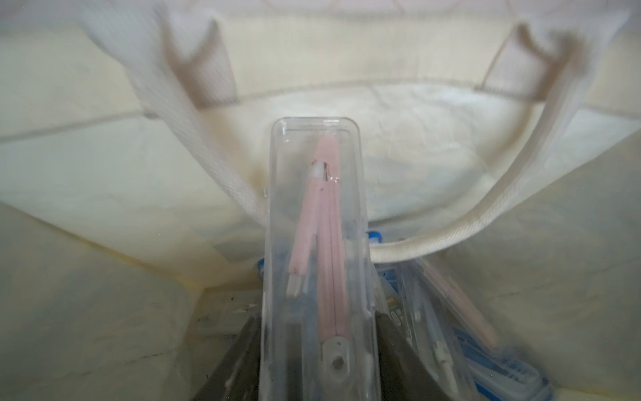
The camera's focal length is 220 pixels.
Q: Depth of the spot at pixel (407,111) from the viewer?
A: Estimated at 11.9 cm.
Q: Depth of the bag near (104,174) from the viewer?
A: Estimated at 10.1 cm.
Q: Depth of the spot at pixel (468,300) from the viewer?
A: Estimated at 23.1 cm.
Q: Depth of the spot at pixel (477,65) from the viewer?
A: Estimated at 10.3 cm.
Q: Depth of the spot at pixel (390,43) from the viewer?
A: Estimated at 9.0 cm.
